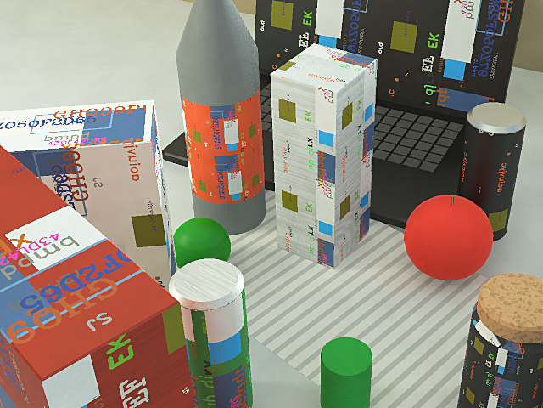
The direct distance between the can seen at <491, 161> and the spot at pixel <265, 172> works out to 25.9 cm.
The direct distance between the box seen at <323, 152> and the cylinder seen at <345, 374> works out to 20.0 cm.
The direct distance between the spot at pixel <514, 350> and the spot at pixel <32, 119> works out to 38.9 cm.
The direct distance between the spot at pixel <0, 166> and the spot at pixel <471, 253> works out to 43.3 cm.
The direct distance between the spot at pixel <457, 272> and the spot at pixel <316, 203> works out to 14.1 cm.
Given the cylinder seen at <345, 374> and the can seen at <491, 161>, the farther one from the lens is the can.
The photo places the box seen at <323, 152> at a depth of 68.1 cm.
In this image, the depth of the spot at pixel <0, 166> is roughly 40.5 cm.
